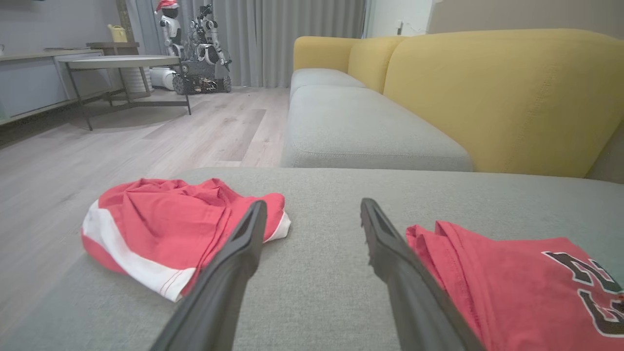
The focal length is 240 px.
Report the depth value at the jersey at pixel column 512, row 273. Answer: about 199 millimeters
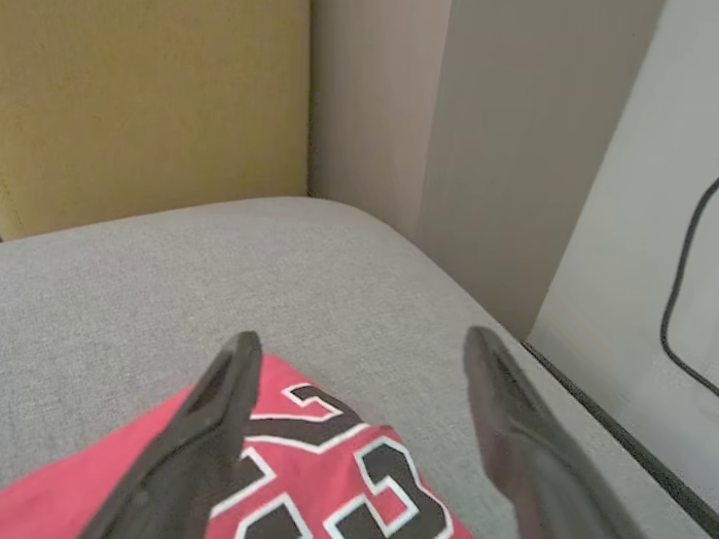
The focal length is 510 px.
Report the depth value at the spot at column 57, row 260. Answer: about 304 millimeters
